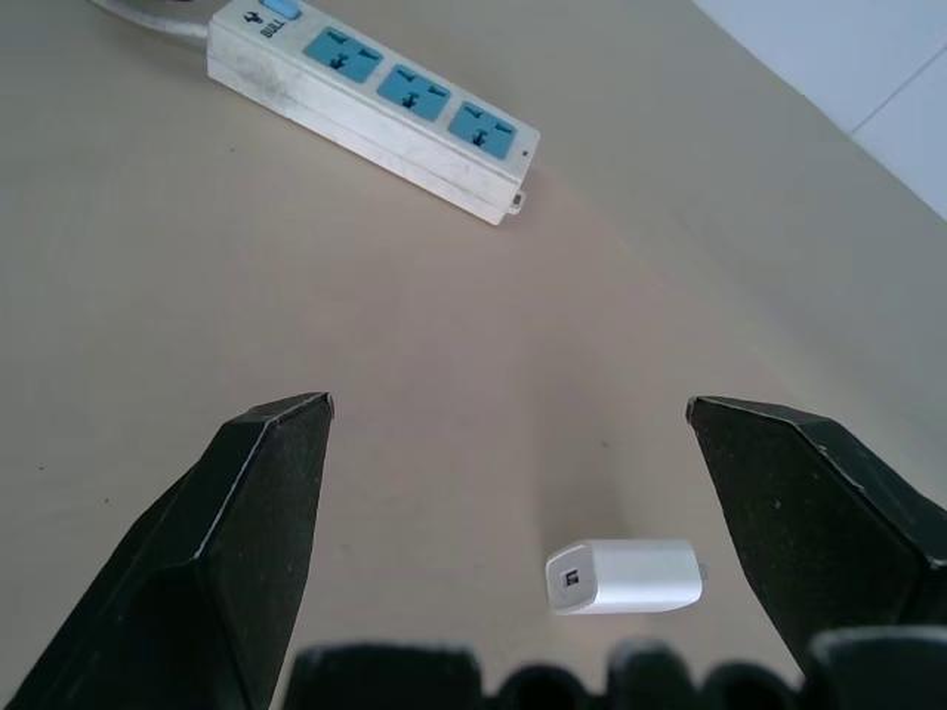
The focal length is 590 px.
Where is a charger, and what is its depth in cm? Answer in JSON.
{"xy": [623, 577], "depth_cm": 22.5}
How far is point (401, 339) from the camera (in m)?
0.279
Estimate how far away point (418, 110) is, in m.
0.302
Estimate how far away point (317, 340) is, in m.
0.259
